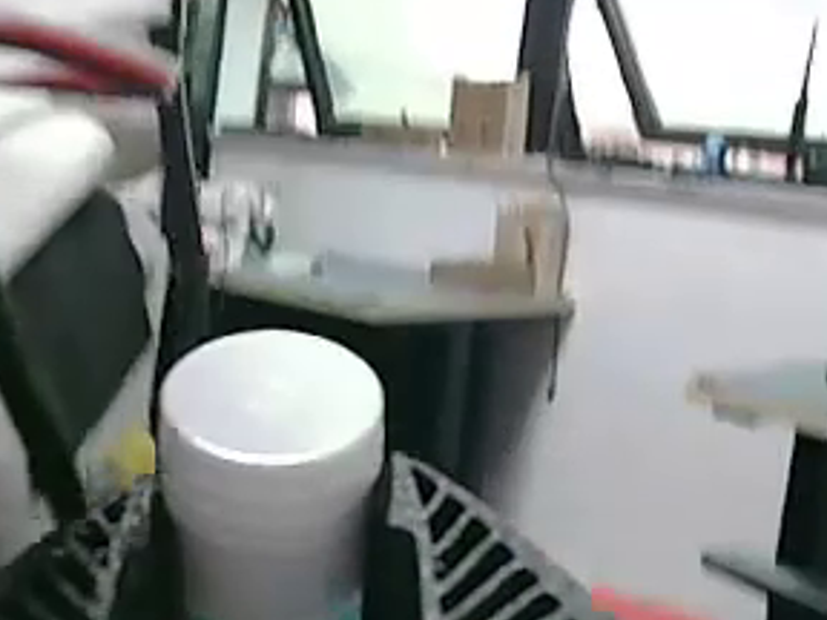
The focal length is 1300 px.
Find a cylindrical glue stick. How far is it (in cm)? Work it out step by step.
Position in the image: (268, 417)
Endpoints: (182, 549), (360, 562)
Apparent span = √((360 − 182)² + (562 − 549)²) = 178 px
Physical span ≈ 1.8 cm
Distance from the camera = focal length × physical span / apparent span = 1300 × 1.8 / 178 = 13.1 cm
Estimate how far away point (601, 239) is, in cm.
247.3
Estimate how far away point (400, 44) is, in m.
2.936
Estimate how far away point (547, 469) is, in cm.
254.8
